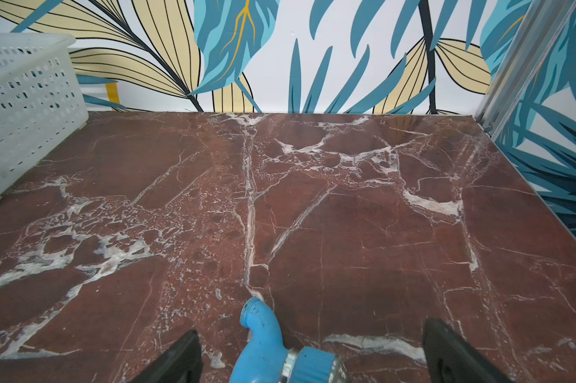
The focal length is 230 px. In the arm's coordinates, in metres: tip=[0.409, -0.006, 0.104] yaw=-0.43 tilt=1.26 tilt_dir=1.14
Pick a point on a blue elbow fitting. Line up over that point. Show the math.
Blue elbow fitting: at (281, 377)
Going straight down, the gripper lands at: (314, 365)
Offset right in the picture: about -0.019 m
Offset up in the picture: about -0.004 m
Picture right, in the arm's axes = (cos(yaw), sin(yaw)) = (cos(-0.43), sin(-0.43)) = (0.909, -0.417)
Picture up, in the arm's axes = (-sin(yaw), cos(yaw)) = (0.417, 0.909)
Move = offset right * picture right + offset up * picture up = -0.019 * (0.909, -0.417) + (-0.004) * (0.417, 0.909) = (-0.019, 0.004) m
New position = tip + move = (0.409, -0.006) + (-0.019, 0.004) = (0.390, -0.002) m
Distance to move = sqrt((-0.019)^2 + 0.004^2) = 0.019 m
Already lined up (within 0.02 m)? 0.019 < 0.02, so yes
